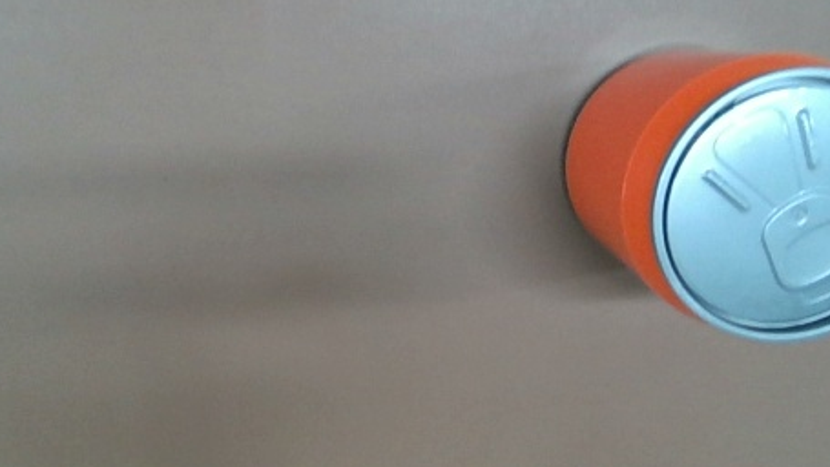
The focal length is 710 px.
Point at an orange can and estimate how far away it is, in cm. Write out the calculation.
Position in the image: (763, 185)
Edge pixels: (694, 314), (805, 55)
Size in pixels = √((805 − 694)² + (314 − 55)²) = 282 px
True size ≈ 16.4 cm
Distance = focal length × true size ÷ size in pixels = 710 × 16.4 ÷ 282 = 41.3 cm
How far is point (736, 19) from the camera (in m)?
0.577
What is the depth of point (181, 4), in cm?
59.0
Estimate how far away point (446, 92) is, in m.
0.601
